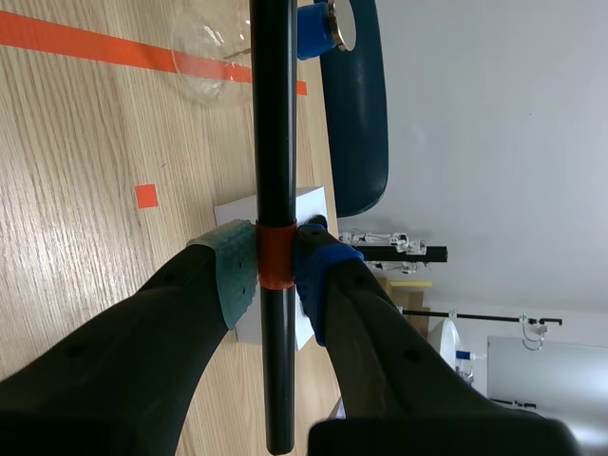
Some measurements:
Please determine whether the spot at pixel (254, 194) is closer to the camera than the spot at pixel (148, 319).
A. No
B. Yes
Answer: A. No
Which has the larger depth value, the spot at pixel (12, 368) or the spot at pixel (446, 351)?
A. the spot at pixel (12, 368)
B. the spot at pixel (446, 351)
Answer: B. the spot at pixel (446, 351)
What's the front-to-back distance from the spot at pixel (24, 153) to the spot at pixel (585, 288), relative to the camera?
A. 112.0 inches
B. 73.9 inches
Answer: B. 73.9 inches
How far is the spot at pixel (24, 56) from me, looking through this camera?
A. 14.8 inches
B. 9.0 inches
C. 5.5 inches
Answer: B. 9.0 inches
